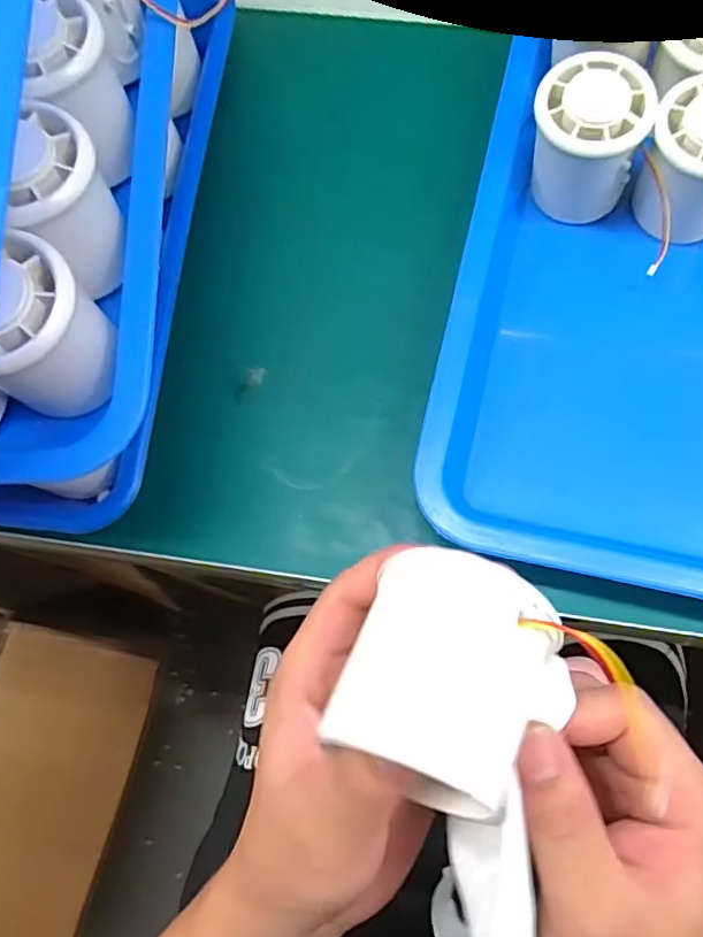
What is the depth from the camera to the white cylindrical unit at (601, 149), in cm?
33.1
